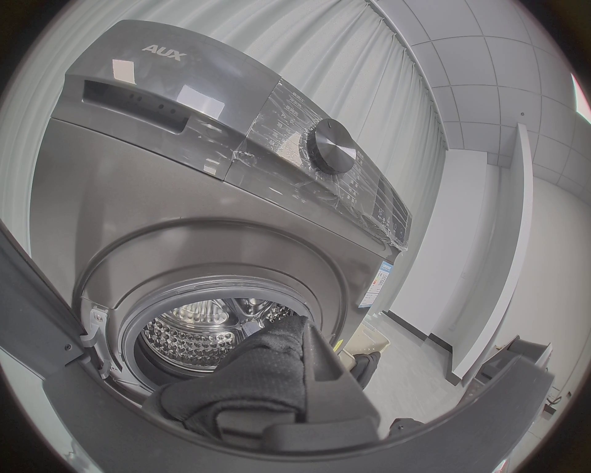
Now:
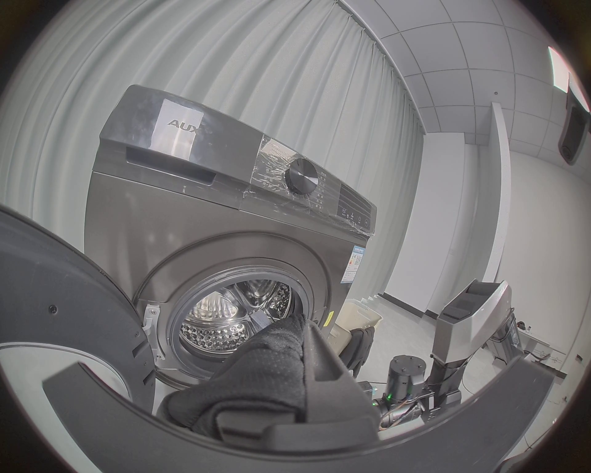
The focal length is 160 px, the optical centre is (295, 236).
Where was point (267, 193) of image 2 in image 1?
[275, 160]
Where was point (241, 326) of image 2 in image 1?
[230, 335]
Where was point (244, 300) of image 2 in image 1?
[237, 307]
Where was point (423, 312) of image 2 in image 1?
[426, 335]
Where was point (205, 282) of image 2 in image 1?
[163, 293]
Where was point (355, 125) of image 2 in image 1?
[381, 128]
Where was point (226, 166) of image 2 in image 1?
[210, 104]
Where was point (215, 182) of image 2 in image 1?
[189, 130]
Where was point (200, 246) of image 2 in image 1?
[156, 236]
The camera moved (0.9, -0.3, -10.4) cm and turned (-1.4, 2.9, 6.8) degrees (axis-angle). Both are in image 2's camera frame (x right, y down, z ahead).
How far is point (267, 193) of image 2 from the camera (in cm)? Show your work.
Same point in image 1: (275, 160)
Lens distortion: small
Without the rotation = (275, 160) rotated by (1.4, -2.9, -6.8) degrees = (257, 158)
Disparity in y = 158 − 193 = -35 px
Pixels from centre = 158 − 236 = -78 px
Depth = (focal length × move down − pixels from centre × move ahead) / disparity = (160 × (-0.3) − (-78) × (-10.4)) / (-35) = (-48 − 811.2) / (-35) = -859.2 / (-35) = 24.5 cm
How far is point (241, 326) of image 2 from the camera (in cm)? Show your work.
Same point in image 1: (230, 335)
Lens distortion: too large to triangulate
Estimated depth ≈ 59.6 cm
